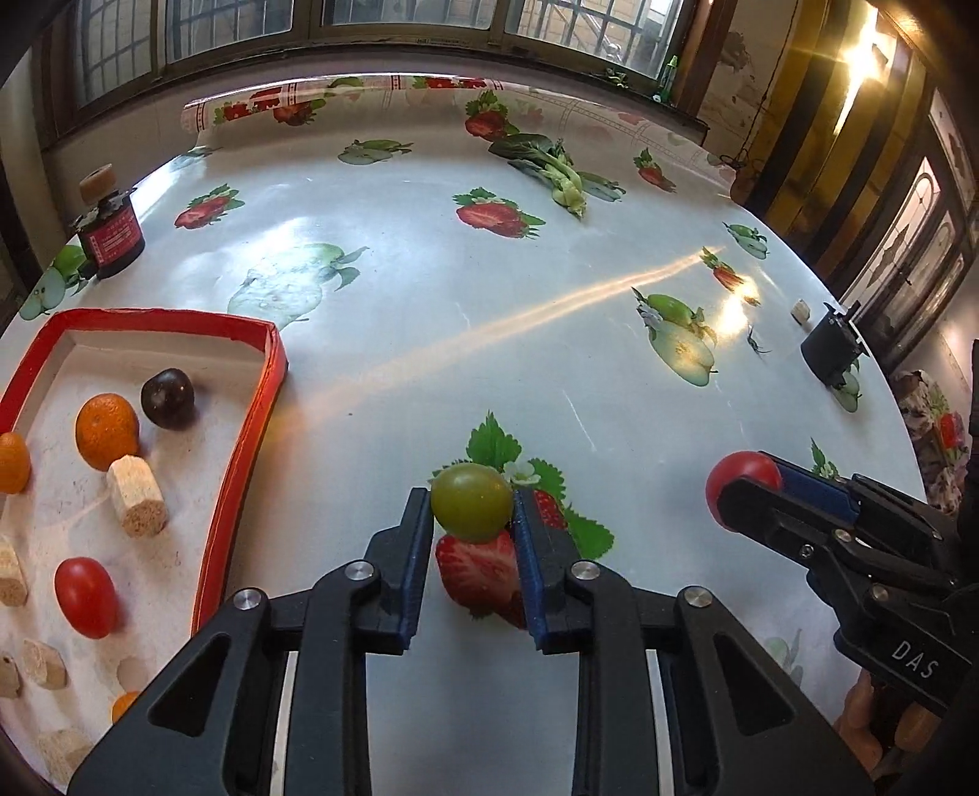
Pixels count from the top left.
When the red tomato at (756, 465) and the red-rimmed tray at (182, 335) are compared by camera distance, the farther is the red-rimmed tray.
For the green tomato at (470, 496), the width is 2.5 cm.
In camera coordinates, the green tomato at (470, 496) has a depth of 11.2 cm.
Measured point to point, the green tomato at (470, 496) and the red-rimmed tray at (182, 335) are 16.8 cm apart.
